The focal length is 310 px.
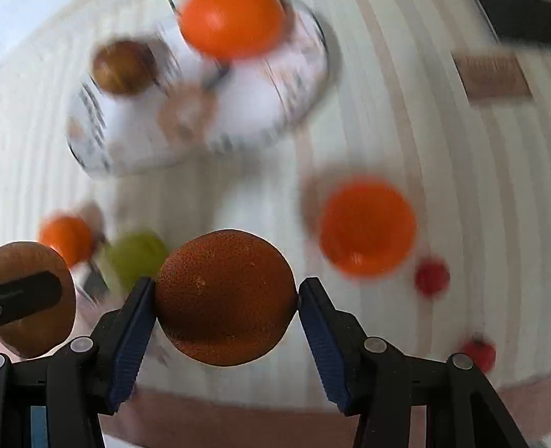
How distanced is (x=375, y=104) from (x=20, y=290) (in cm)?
25.2

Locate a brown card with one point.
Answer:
(490, 76)

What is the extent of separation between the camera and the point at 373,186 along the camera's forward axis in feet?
0.588

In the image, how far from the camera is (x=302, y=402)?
0.698 ft

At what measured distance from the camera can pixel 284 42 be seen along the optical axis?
0.754 feet

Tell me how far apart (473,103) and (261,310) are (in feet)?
0.754

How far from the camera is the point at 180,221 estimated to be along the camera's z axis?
25.5 cm

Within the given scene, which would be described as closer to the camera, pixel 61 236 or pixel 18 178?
pixel 61 236

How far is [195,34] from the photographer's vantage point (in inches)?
7.85

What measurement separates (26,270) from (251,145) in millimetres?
188

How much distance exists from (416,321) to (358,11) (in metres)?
0.264

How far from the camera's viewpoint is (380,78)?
8.84 inches

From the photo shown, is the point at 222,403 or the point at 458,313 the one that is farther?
the point at 222,403

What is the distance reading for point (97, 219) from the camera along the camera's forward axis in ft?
0.922

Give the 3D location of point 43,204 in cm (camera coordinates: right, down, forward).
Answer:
(-28.5, -2.1, 31.1)

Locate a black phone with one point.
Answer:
[534, 21]

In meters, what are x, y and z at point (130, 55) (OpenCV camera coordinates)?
(-0.125, -0.150, 0.228)

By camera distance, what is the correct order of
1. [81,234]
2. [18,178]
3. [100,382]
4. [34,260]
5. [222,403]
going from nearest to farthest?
1. [100,382]
2. [34,260]
3. [222,403]
4. [81,234]
5. [18,178]

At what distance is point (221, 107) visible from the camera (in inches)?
9.80
